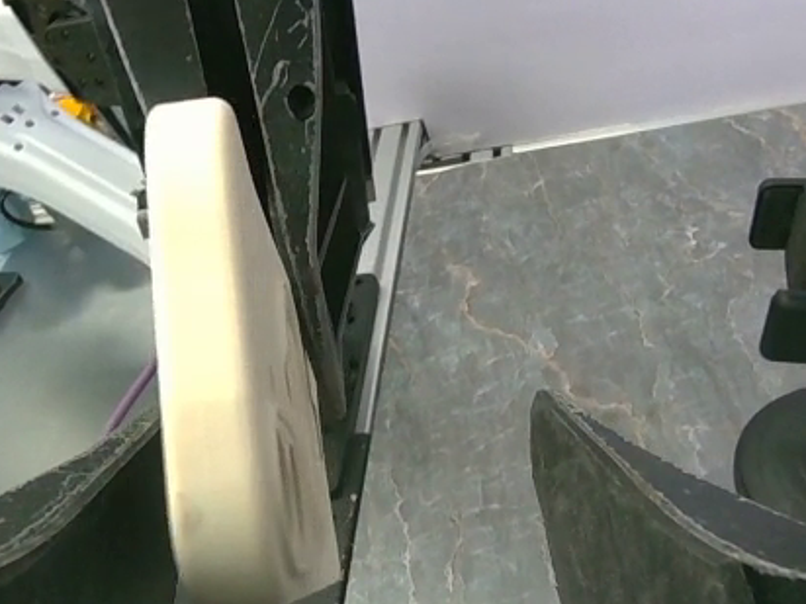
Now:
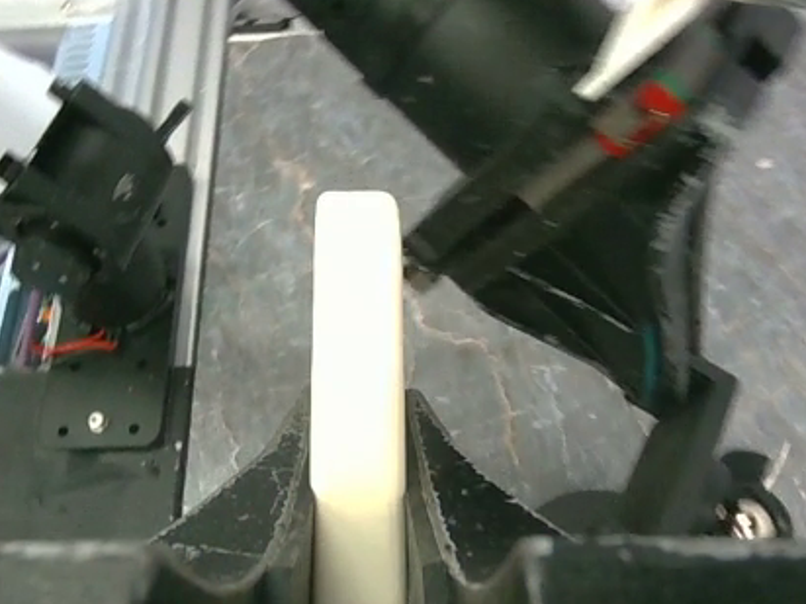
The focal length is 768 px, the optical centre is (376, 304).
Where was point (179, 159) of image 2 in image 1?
[367, 269]
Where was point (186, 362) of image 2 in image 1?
[365, 430]
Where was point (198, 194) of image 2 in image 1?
[383, 297]
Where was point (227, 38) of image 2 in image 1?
[414, 173]
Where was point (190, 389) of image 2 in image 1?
[366, 452]
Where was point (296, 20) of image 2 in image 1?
[473, 153]
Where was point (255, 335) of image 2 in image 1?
[422, 406]
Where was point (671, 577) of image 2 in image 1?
on the gripper
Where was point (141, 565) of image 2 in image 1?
on the gripper
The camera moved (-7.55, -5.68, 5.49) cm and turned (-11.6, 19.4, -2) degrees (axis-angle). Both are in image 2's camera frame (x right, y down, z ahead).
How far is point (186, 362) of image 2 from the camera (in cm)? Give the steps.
Match in image 1: (365, 430)
Lens distortion: small
Without the rotation = (365, 430) rotated by (11.6, -19.4, 2) degrees = (92, 270)
Parallax in x = 92 - 186 = -94 px
Pixels from centre = 92 - 376 = -284 px
Depth = (focal length * move right - pixels from centre * move ahead) / parallax = (768 * (-7.55) - (-284) * 5.49) / (-94) = (-5798.4 - (-1559.16)) / (-94) = -4239.24 / (-94) = 45.1 cm
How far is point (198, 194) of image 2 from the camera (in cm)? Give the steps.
Match in image 1: (383, 297)
Lens distortion: small
Without the rotation = (383, 297) rotated by (11.6, -19.4, 2) degrees = (113, 128)
Parallax in x = 113 - 198 = -85 px
Pixels from centre = 113 - 376 = -263 px
Depth = (focal length * move right - pixels from centre * move ahead) / parallax = (768 * (-7.55) - (-263) * 5.49) / (-85) = (-5798.4 - (-1443.87)) / (-85) = -4354.53 / (-85) = 51.2 cm
